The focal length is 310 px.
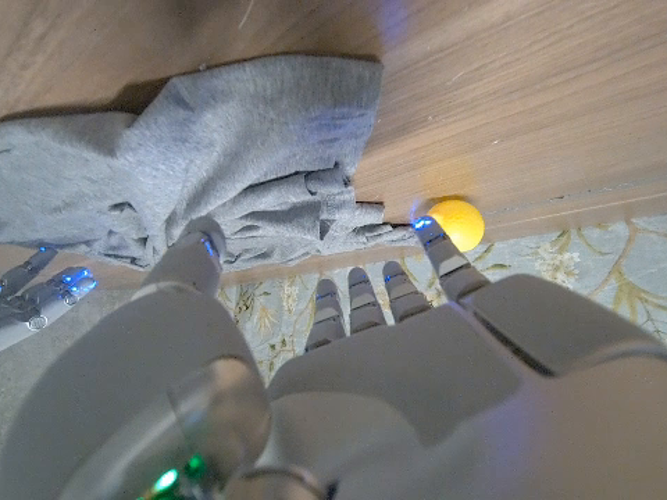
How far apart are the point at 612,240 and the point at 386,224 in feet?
1.514

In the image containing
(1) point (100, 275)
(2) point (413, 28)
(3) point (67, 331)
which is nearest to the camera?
(2) point (413, 28)

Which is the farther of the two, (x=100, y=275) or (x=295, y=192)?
(x=100, y=275)

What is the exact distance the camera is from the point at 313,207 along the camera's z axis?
288mm

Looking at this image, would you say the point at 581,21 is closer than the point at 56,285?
Yes

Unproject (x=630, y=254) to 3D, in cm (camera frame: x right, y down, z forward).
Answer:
(53.5, 0.9, 55.8)

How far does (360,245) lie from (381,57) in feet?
1.028

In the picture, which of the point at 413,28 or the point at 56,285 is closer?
the point at 413,28

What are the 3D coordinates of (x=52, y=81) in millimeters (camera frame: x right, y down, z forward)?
(-132, -73, 147)

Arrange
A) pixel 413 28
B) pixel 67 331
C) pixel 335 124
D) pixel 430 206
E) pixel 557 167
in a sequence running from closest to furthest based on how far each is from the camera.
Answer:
pixel 413 28 → pixel 335 124 → pixel 557 167 → pixel 430 206 → pixel 67 331

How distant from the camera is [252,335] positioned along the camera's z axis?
1019 mm

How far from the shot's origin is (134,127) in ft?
0.506

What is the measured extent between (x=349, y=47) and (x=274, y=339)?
35.85 inches

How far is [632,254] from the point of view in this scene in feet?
1.823

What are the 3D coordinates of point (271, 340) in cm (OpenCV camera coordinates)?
(-19.6, 26.6, 97.3)

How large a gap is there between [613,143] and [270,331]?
900mm

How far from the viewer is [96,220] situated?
0.270 m

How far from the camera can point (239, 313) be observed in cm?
106.5

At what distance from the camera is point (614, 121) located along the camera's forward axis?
0.228 m

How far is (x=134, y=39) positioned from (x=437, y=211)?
0.992ft

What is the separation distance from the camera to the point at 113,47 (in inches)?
5.24

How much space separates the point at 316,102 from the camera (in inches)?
6.21

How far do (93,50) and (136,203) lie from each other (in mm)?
101
